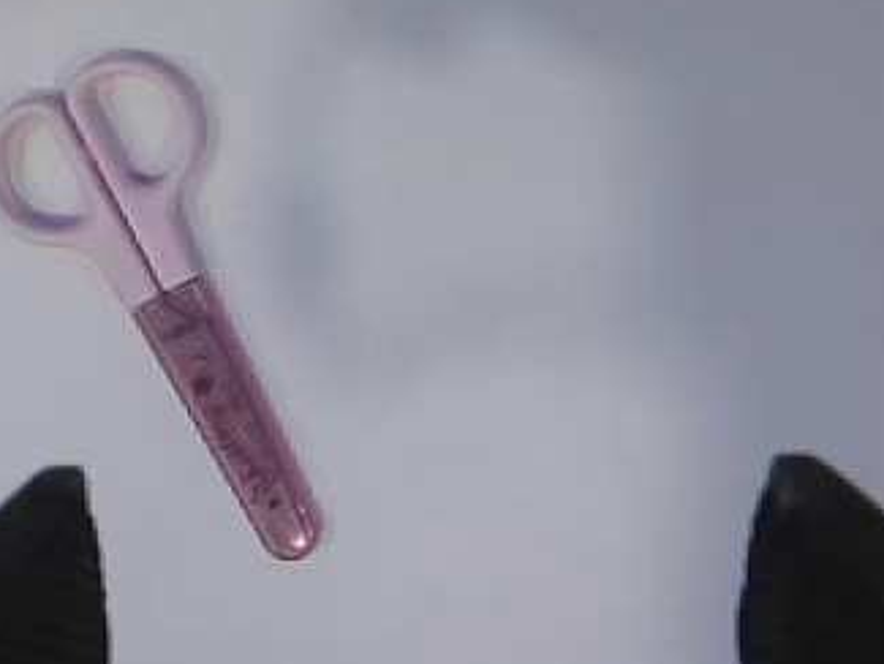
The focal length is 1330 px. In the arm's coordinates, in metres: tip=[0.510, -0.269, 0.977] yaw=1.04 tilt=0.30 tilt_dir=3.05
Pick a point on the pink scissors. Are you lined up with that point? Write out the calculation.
Pink scissors: at (167, 330)
Where the gripper would land: (506, 205)
Offset right in the image ≈ -0.078 m
Offset up in the image ≈ -0.029 m
Image right, in the arm's axes = (cos(yaw), sin(yaw)) = (cos(1.04), sin(1.04)) = (0.506, 0.862)
Image up, in the arm's axes = (-sin(yaw), cos(yaw)) = (-0.862, 0.506)
Move = offset right × image right + offset up × image up = -0.078 × (0.506, 0.862) + (-0.029) × (-0.862, 0.506) = (-0.014, -0.082) m
New position = tip + move = (0.510, -0.269) + (-0.014, -0.082) = (0.496, -0.351) m
Distance to move = √((-0.014)² + (-0.082)²) = 0.083 m
Lined up (within 0.02 m)? 0.083 ≥ 0.02, so no
